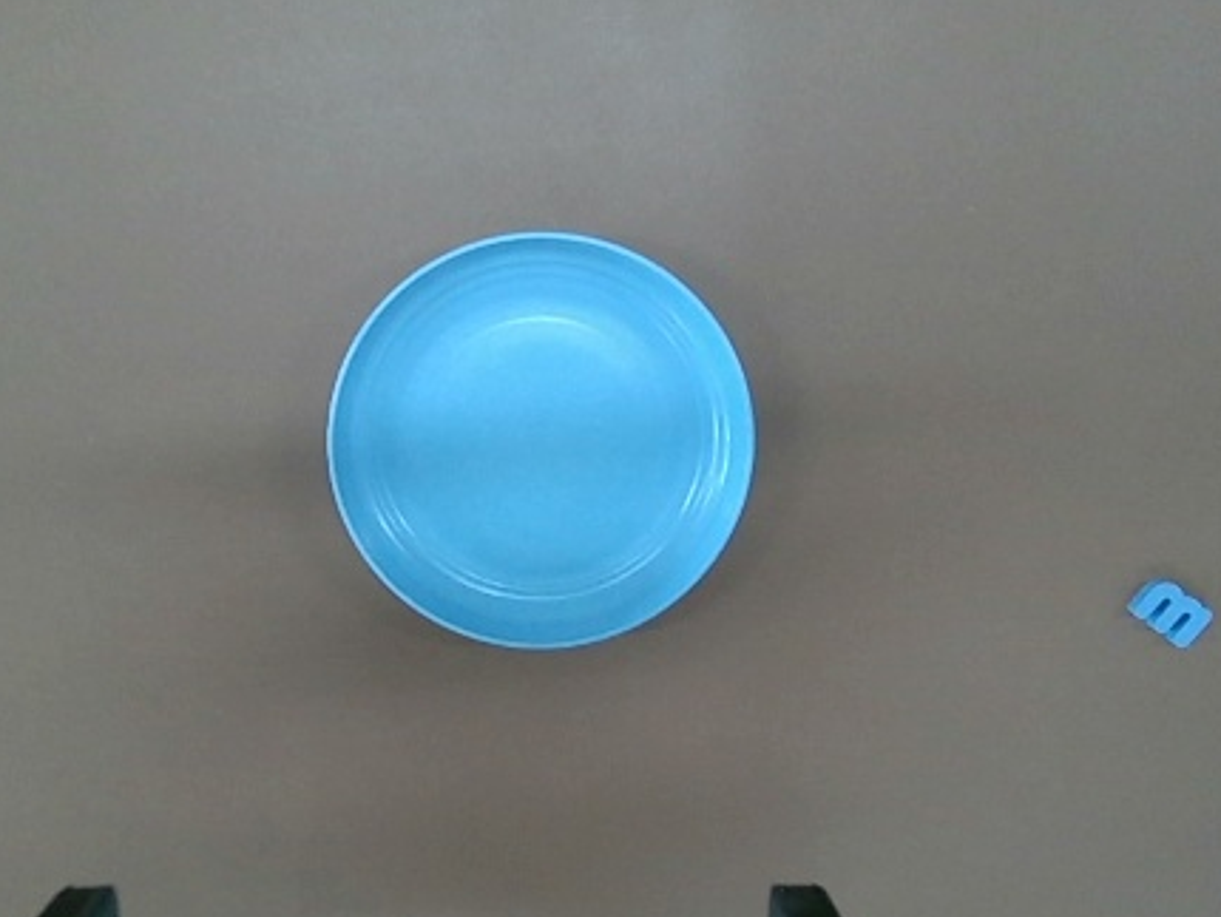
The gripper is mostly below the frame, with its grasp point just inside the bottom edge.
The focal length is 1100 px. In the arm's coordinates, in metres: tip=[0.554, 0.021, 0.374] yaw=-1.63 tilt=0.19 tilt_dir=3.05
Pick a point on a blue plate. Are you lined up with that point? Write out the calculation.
Blue plate: pixel (540, 441)
Where the gripper would land: (499, 410)
Offset right in the image ≈ 0.020 m
Offset up in the image ≈ -0.016 m
Image right, in the arm's axes = (cos(yaw), sin(yaw)) = (cos(-1.63), sin(-1.63)) = (-0.059, -0.998)
Image up, in the arm's axes = (-sin(yaw), cos(yaw)) = (0.998, -0.059)
Move = offset right * image right + offset up * image up = 0.020 * (-0.059, -0.998) + (-0.016) * (0.998, -0.059) = (-0.017, -0.019) m
Target = tip + move = (0.554, 0.021) + (-0.017, -0.019) = (0.537, 0.002) m
Length of the move = sqrt((-0.017)^2 + (-0.019)^2) = 0.025 m
Lined up (within 0.02 m)? 0.025 >= 0.02, so no
